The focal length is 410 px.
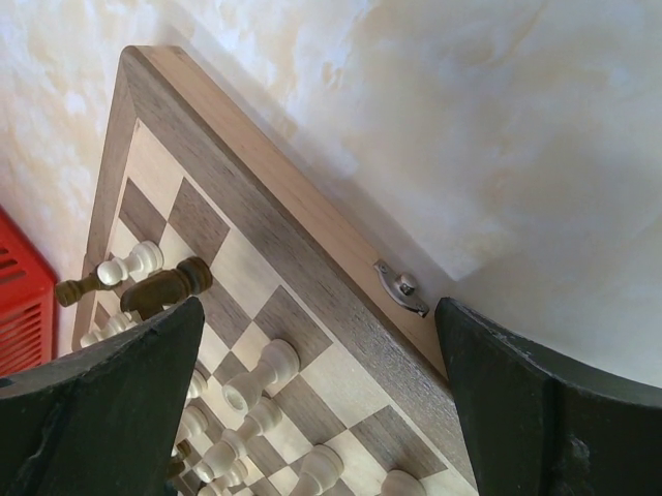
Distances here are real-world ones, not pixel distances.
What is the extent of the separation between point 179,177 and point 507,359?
0.139 meters

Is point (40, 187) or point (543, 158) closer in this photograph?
point (543, 158)

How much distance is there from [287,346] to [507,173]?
0.105 metres

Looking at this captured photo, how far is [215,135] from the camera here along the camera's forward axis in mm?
150

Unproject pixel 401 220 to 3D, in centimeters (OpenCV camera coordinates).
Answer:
(2.6, -1.1, 14.7)

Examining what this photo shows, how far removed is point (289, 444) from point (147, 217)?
0.130 m

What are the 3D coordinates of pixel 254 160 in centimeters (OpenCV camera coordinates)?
(-2.9, -3.4, 15.3)

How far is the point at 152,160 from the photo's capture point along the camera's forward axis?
0.174 m

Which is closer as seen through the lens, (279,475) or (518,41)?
(518,41)

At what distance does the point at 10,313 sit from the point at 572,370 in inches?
15.67

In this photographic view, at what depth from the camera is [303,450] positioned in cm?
19.2

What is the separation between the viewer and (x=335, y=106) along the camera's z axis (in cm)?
14.5

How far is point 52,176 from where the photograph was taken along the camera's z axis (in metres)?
0.296

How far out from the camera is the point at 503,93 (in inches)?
4.47

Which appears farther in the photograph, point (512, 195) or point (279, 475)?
point (279, 475)

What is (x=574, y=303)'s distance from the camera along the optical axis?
4.87 inches

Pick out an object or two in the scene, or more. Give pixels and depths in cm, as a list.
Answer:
- metal latch (401, 289): 14.9 cm

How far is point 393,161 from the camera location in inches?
5.51
